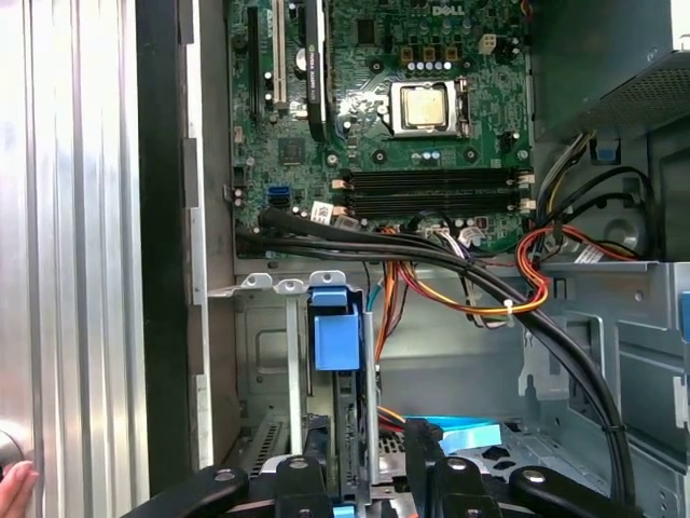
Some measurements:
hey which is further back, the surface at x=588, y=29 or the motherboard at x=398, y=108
The motherboard at x=398, y=108.

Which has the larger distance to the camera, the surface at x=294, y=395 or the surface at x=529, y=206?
The surface at x=529, y=206.

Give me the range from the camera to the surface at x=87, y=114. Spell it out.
Three hundred fifty-nine millimetres.

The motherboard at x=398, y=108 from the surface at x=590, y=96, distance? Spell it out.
One hundred thirty-seven millimetres.

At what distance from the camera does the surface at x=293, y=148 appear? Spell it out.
Three hundred forty-six millimetres.

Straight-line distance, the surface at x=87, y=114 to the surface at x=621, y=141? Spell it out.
Four hundred fifty-seven millimetres.

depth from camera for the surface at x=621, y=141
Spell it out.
Three hundred sixty-two millimetres.

